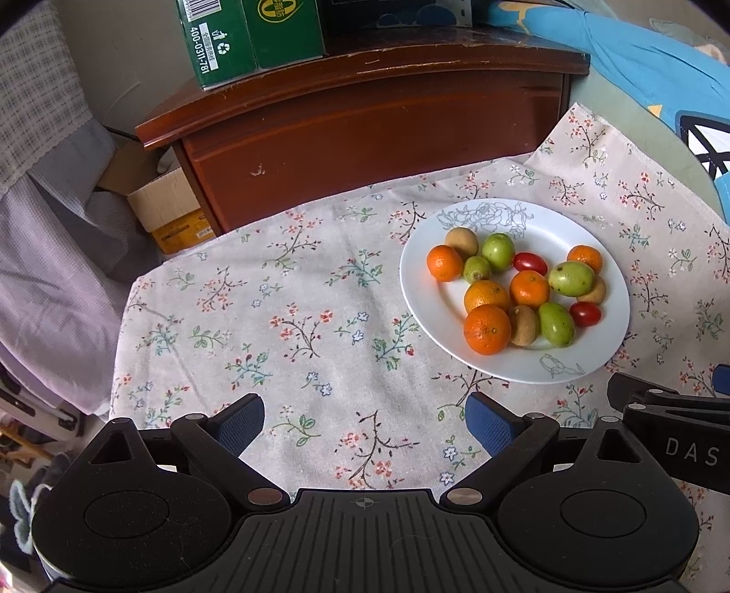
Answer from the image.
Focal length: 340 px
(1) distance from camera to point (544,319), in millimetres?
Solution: 221 millimetres.
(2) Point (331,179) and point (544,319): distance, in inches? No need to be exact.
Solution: 10 inches.
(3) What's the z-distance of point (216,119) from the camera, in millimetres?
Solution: 244 millimetres.
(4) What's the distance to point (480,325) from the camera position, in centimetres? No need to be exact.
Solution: 21 centimetres.
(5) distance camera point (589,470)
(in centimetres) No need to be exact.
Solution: 6 centimetres.
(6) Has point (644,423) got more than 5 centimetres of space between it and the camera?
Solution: Yes.
